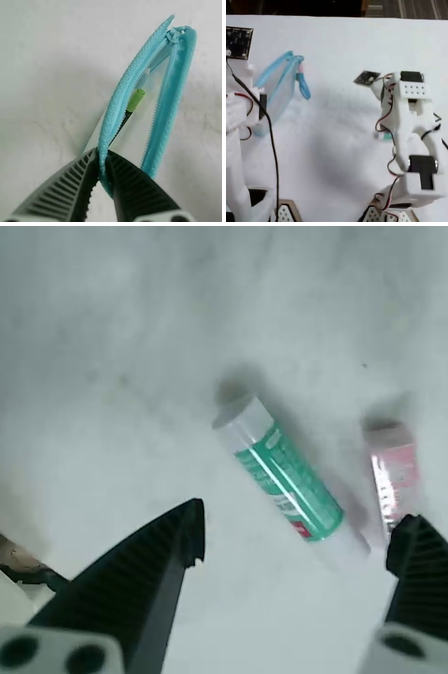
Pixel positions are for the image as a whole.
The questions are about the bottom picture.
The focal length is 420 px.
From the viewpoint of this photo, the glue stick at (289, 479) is 157 mm away.
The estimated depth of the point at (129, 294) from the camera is 148 mm.
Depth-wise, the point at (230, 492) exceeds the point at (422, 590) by 89 mm.
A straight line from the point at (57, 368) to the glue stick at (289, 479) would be 99 mm long.
